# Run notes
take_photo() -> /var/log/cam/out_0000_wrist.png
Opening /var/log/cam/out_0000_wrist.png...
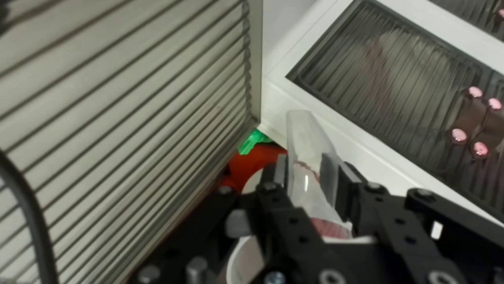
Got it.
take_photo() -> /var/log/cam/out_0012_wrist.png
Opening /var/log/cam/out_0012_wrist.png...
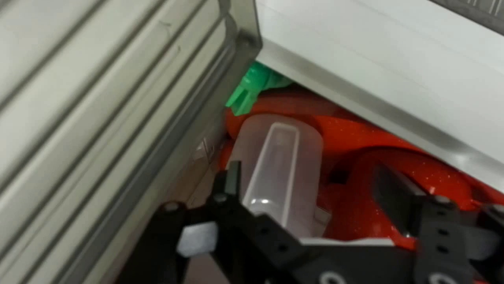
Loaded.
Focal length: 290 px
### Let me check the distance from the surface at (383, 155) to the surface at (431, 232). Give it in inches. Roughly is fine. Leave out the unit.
5

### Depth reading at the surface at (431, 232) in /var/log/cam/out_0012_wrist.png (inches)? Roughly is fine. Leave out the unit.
4

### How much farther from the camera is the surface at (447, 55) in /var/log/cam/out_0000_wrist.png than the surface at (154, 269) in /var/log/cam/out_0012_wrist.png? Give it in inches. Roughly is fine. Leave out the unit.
12

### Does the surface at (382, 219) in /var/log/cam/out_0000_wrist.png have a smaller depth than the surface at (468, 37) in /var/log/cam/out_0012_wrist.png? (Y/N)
Y

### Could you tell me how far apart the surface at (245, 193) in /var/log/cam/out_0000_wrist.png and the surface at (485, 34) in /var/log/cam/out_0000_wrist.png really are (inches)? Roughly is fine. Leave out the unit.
19

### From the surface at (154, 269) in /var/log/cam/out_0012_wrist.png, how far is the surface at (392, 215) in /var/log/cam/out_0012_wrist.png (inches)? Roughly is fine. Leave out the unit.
4

